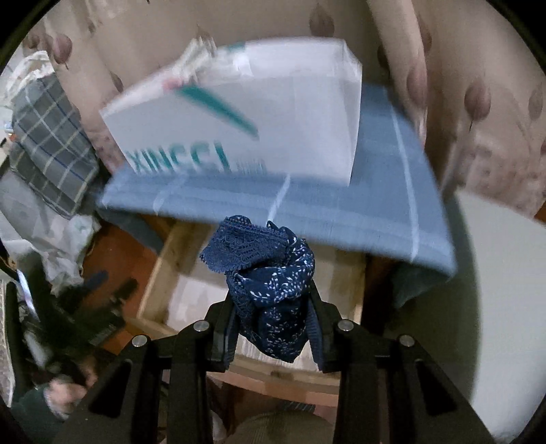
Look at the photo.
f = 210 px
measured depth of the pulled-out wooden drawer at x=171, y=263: 39.5 cm.
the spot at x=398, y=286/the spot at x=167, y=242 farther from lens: The spot at x=167, y=242.
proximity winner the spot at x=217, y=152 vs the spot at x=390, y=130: The spot at x=217, y=152.
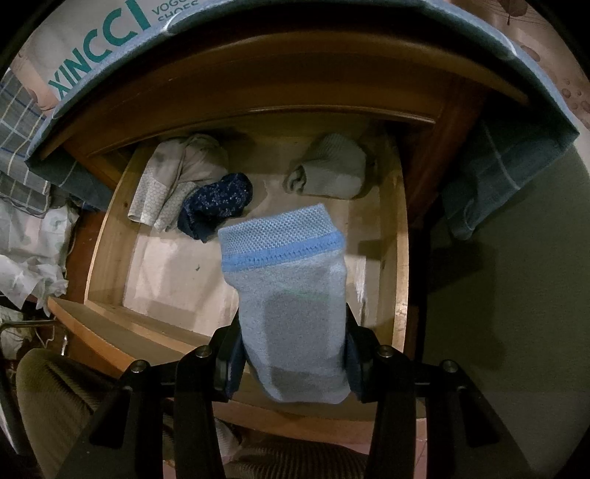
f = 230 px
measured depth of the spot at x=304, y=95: 12.4 cm.
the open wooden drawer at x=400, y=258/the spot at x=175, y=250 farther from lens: The spot at x=175, y=250.
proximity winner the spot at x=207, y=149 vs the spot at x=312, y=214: The spot at x=312, y=214.
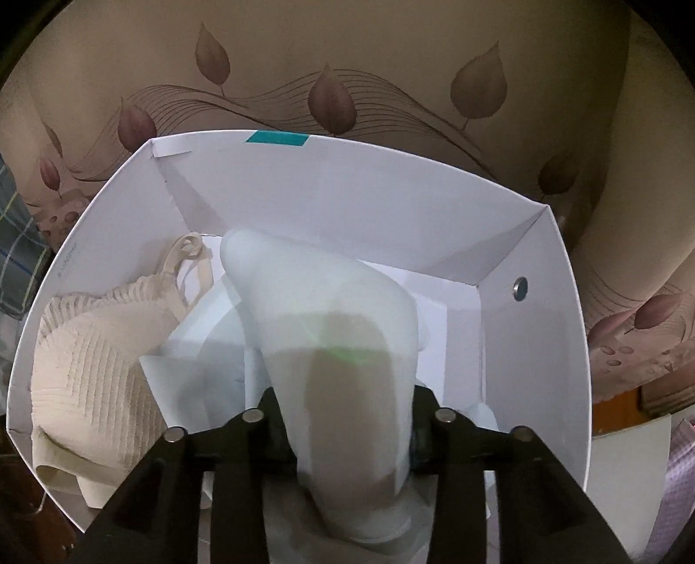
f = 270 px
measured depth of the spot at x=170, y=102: 21.9 cm.
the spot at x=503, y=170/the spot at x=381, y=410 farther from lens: The spot at x=503, y=170.
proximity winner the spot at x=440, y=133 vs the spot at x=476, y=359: The spot at x=476, y=359.
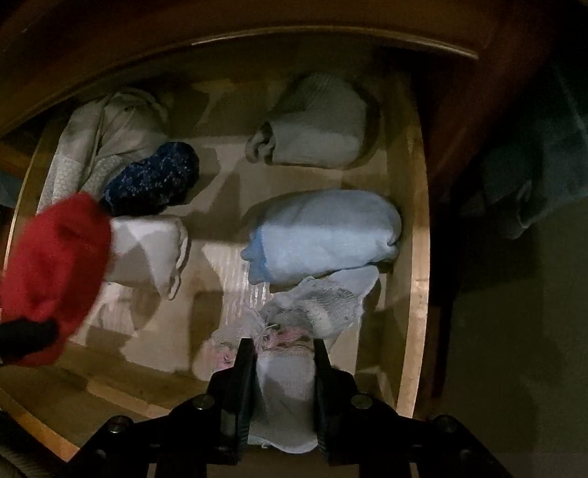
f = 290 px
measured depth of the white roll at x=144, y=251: 18.4 cm.
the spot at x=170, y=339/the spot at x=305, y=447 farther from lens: The spot at x=170, y=339.
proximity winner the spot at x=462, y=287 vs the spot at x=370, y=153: The spot at x=370, y=153.
